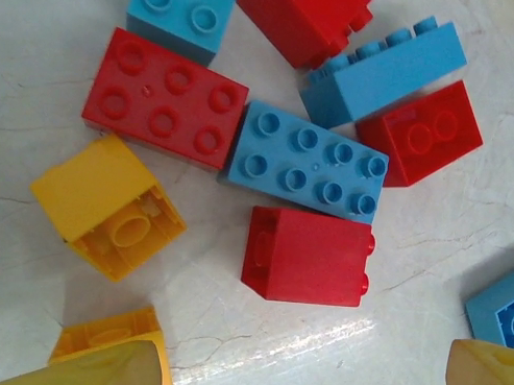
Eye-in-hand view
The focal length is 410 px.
<question>Seen from behind a backlit sign showing this photo, does the small blue brick seen at <288, 159> appear to the left or right of the yellow brick seen at <104, 201>?
[1] right
[2] left</question>
<answer>2</answer>
<question>Reading this image like a line of English text, which would you reach first, the yellow brick seen at <104, 201> or the small blue brick seen at <288, 159>?
[1] the small blue brick
[2] the yellow brick</question>
<answer>2</answer>
